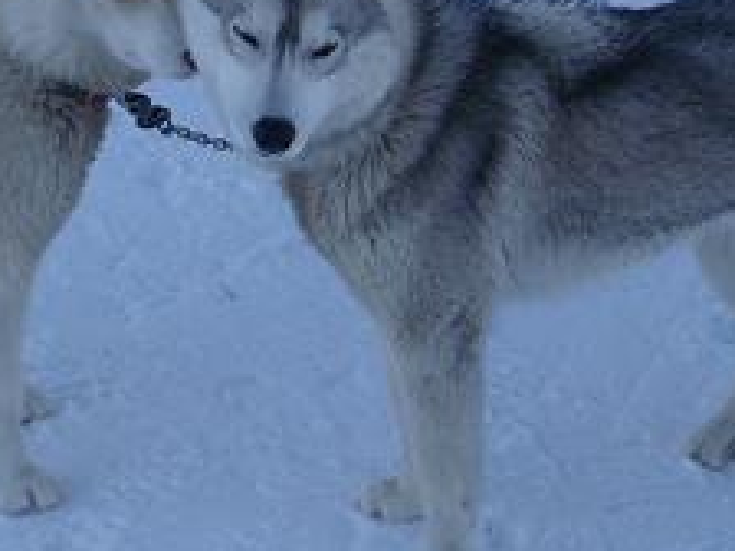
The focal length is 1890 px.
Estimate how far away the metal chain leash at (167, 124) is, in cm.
440.2
